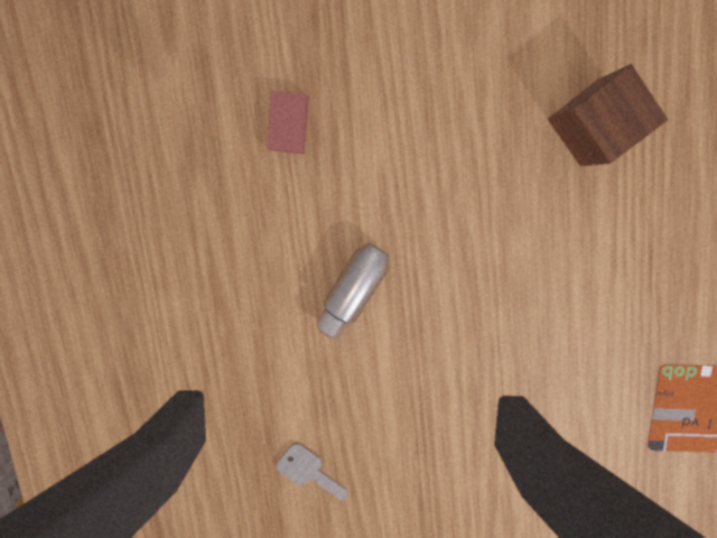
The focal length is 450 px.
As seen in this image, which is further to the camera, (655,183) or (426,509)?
(426,509)

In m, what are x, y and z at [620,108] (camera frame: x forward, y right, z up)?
(0.204, 0.119, 0.073)

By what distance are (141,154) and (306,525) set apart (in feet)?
0.791

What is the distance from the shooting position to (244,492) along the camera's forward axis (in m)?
0.278

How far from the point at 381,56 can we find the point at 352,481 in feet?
0.801

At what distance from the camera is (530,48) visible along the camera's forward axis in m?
0.229

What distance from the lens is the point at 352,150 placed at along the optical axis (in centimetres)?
24.0

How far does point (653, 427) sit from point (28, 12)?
41.2 centimetres

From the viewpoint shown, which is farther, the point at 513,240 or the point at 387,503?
the point at 387,503

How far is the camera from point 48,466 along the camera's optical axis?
27.7 cm

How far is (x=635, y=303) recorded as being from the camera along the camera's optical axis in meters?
0.252

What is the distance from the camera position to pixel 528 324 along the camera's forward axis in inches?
10.04

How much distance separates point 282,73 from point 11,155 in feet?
0.506

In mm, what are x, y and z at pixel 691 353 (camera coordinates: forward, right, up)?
(256, 191, -48)

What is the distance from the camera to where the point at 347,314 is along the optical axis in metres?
0.235

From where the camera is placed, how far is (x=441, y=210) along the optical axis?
0.244 meters
